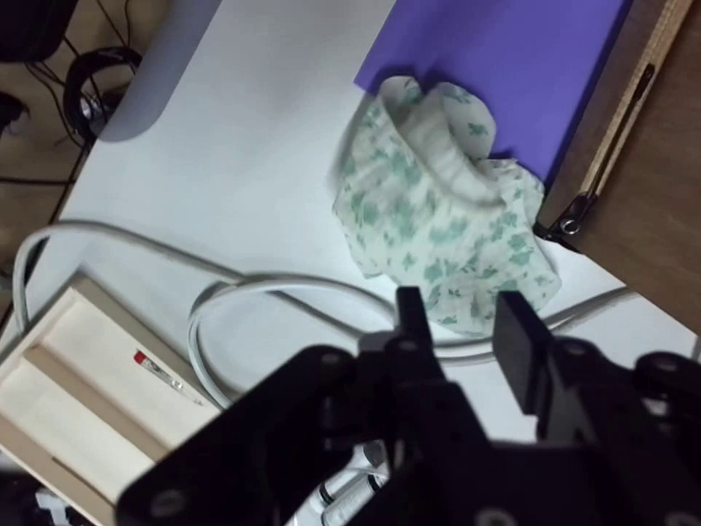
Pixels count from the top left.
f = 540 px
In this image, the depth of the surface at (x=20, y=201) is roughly 145 centimetres.
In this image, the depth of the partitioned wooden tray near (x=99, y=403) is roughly 49 centimetres.
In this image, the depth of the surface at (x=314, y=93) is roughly 39 centimetres.
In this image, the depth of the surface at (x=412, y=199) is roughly 40 centimetres.
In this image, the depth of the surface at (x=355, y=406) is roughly 12 centimetres.
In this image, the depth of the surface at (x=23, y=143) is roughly 139 centimetres.
